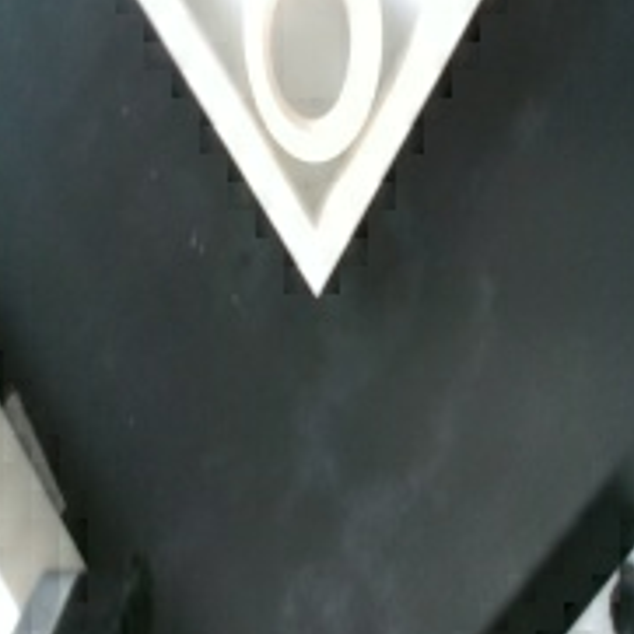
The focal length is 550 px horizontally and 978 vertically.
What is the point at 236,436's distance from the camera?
0.579 feet

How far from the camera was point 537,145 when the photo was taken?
6.66 inches

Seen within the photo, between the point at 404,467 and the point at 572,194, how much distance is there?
72 millimetres

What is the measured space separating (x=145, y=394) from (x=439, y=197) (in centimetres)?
9.7

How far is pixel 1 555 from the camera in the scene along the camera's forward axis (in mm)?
156

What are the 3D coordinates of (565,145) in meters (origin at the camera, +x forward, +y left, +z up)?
(0.169, -0.078, 0.030)

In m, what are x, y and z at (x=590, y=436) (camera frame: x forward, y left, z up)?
(0.181, -0.091, -0.022)

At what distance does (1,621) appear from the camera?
154 mm

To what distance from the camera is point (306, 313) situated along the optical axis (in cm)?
17.3

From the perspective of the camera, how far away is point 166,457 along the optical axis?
0.18 m

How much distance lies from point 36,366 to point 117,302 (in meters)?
0.03

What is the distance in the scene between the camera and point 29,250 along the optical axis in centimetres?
16.9

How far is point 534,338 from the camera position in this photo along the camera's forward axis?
17.6 cm

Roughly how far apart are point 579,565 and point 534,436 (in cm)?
3.2

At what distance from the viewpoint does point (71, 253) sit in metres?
0.17

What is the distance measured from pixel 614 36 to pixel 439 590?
11.3 centimetres

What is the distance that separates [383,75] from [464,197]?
34 millimetres

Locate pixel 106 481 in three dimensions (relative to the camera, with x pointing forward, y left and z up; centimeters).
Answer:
(17.7, 6.6, -2.9)
